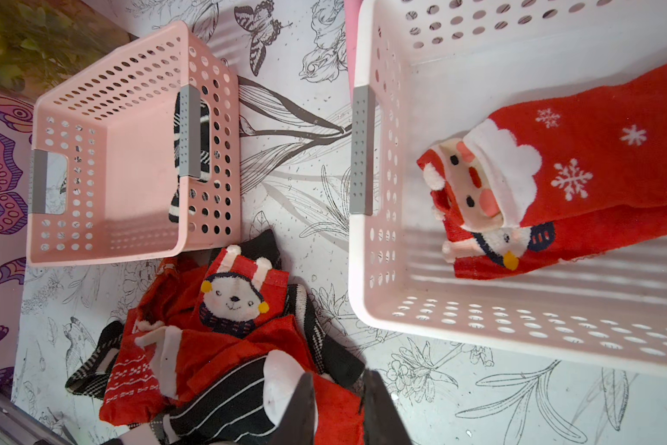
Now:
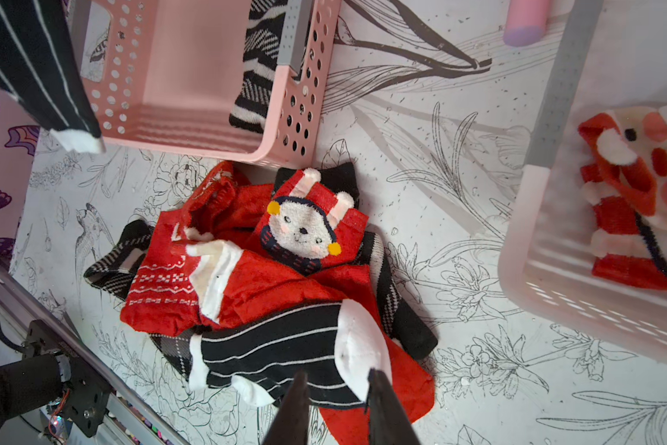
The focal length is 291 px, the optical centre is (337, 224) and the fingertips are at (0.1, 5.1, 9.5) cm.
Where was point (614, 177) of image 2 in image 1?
[442, 198]
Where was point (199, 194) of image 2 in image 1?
[150, 288]
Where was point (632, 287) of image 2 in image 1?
[483, 280]
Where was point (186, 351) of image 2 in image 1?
[161, 433]
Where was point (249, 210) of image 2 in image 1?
[190, 292]
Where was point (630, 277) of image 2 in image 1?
[478, 273]
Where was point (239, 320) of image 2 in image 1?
[192, 393]
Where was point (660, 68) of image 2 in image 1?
[463, 105]
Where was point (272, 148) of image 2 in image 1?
[188, 240]
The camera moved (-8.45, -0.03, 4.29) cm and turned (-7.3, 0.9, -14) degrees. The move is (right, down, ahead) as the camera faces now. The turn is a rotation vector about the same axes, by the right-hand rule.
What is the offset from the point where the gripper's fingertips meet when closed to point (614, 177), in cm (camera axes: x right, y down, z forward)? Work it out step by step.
In image 1: (442, 198)
Lens distortion: small
Without the rotation = (442, 198) rotated by (7.3, -0.9, 14) degrees = (446, 187)
Disparity in x = 446 - 614 = -168 px
Pixels from centre = 446 - 337 = 109 px
Depth = (focal length * move right - pixels from centre * move ahead) / disparity = (291 * (-8.45) - 109 * 4.29) / (-168) = (-2458.95 - 467.61) / (-168) = -2926.56 / (-168) = 17.4 cm
Right of the camera ≈ 16.6 cm
Down from the camera ≈ -2.6 cm
Offset = (right, down, depth) - fingertips = (16.6, -2.6, 17.4) - (0.1, 5.1, 9.5) = (16.5, -7.7, 7.9) cm
Between the fingers? no
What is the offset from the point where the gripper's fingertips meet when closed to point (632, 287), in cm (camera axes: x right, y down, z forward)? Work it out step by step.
In image 1: (483, 280)
Lens distortion: small
Without the rotation = (483, 280) rotated by (7.3, -0.9, 14) degrees = (461, 274)
Disparity in x = 461 - 632 = -171 px
Pixels from centre = 461 - 337 = 124 px
Depth = (focal length * move right - pixels from centre * move ahead) / disparity = (291 * (-8.45) - 124 * 4.29) / (-171) = (-2458.95 - 531.96) / (-171) = -2990.91 / (-171) = 17.5 cm
Right of the camera ≈ 17.8 cm
Down from the camera ≈ 3.6 cm
Offset = (right, down, depth) - fingertips = (17.8, 3.6, 17.5) - (0.1, 5.1, 9.5) = (17.7, -1.5, 8.0) cm
Between the fingers? no
